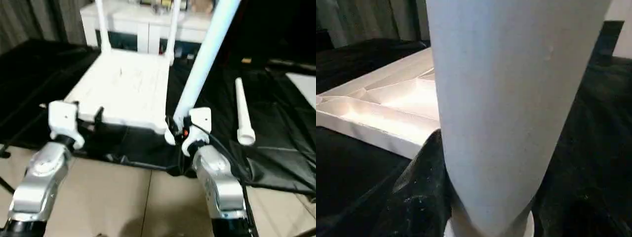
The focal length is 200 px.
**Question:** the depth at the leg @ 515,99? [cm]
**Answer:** 4.8 cm.

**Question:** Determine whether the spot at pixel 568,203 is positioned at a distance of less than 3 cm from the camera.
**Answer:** No.

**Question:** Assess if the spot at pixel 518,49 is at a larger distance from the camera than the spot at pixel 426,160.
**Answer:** No.

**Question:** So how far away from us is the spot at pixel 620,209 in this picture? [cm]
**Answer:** 18.9 cm.

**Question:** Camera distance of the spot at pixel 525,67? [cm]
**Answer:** 4.4 cm.

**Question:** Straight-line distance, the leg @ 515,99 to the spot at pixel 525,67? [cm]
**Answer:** 0.8 cm.

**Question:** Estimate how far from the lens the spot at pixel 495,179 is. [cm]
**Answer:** 6.3 cm.

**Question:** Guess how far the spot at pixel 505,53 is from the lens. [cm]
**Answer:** 4.3 cm.

